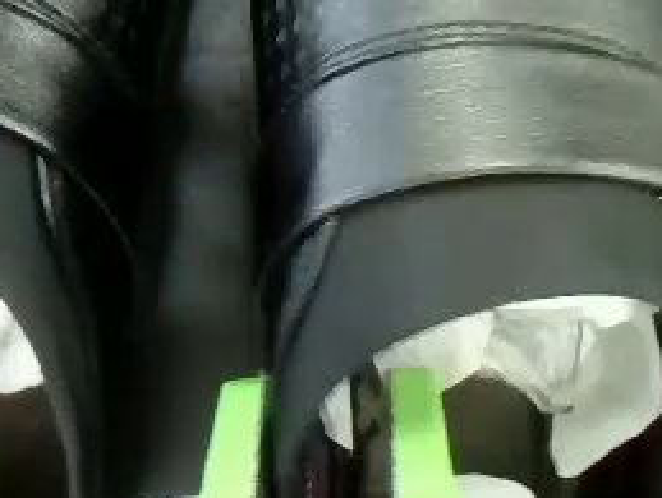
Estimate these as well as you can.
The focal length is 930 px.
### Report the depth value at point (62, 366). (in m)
About 0.14 metres from the camera.

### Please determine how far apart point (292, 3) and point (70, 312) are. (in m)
approx 0.06 metres

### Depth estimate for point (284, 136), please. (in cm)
It's about 14 centimetres away.

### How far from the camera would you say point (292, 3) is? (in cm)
It's about 14 centimetres away.

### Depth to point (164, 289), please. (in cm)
23 centimetres.

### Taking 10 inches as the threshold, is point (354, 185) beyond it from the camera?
Nope

